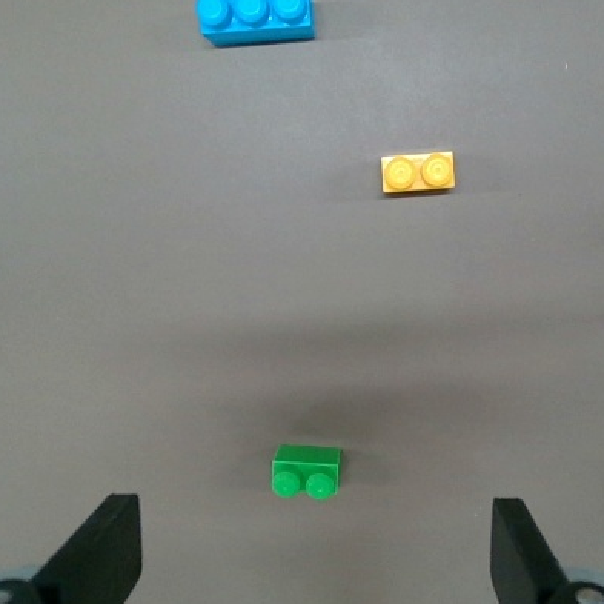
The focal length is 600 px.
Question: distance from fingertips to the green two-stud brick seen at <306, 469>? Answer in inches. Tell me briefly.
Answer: The gap is 16.7 inches.

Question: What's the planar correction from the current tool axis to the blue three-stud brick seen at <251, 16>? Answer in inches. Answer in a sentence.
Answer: The gripper should go 3.0 inches to the left and 10.0 inches up.

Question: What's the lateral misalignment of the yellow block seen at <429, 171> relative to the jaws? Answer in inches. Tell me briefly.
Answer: Should be 2.9 inches to the right.

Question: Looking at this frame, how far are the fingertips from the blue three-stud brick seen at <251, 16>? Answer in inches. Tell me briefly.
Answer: About 17.3 inches from the blue three-stud brick seen at <251, 16>.

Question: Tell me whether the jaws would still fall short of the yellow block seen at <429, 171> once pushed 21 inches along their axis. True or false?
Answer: false

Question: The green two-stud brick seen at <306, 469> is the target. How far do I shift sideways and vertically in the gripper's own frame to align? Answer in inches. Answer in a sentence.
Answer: Move the gripper 1.5 inches to the left and 5.9 inches down.

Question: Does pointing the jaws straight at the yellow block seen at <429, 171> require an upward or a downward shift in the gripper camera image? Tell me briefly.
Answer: Up, toward the yellow block seen at <429, 171>.

